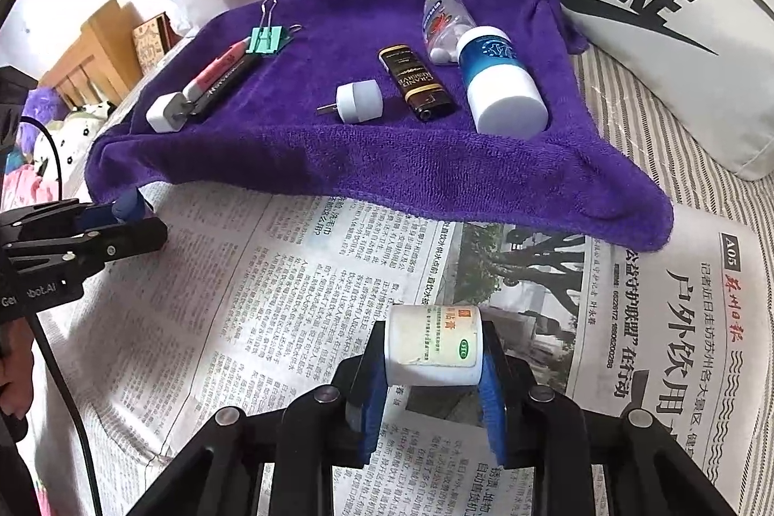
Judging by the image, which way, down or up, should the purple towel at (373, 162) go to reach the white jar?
down

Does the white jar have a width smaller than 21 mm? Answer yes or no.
no

